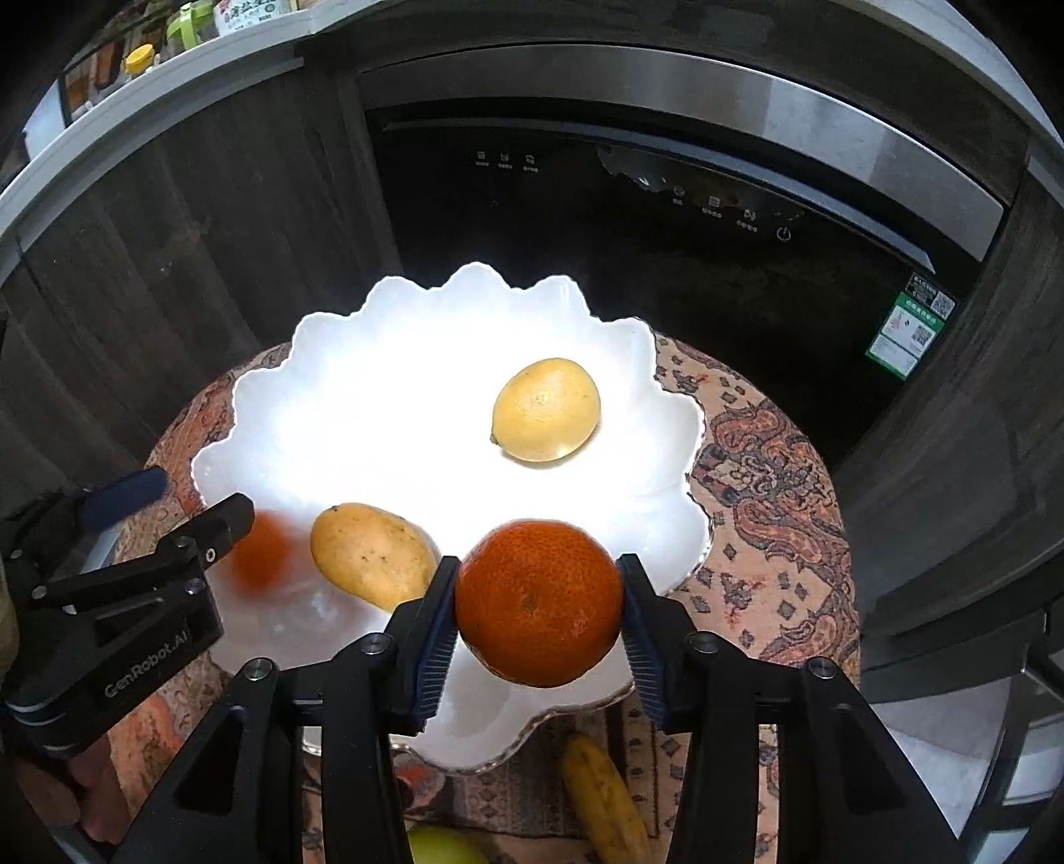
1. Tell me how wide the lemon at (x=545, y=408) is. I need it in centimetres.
6.3 centimetres
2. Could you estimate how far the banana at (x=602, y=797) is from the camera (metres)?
0.131 metres
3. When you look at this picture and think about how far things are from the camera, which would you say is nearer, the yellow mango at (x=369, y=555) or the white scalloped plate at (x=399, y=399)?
the yellow mango
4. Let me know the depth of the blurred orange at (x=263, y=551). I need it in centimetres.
18.7 centimetres
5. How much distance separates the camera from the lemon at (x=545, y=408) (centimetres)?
20.9 centimetres
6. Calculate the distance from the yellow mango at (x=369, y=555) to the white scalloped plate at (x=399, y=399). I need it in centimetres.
12.2 centimetres
